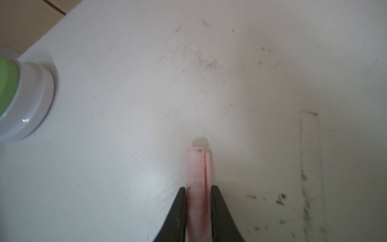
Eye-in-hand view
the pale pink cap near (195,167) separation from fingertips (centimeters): 1.7
